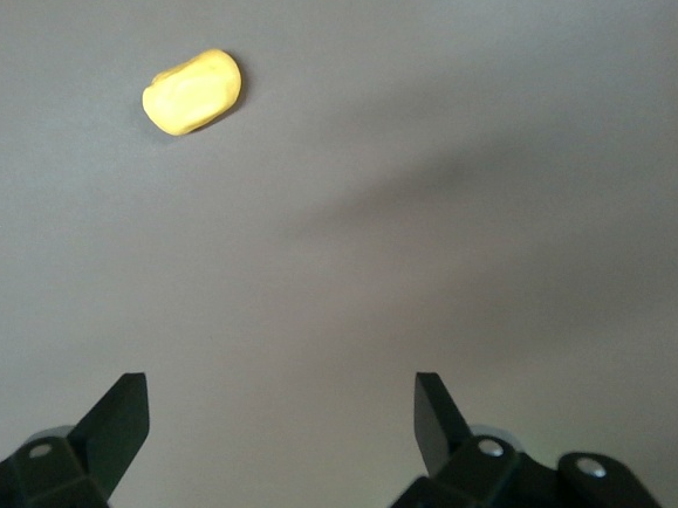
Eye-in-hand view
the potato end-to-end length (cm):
9.4
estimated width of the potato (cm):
5.7
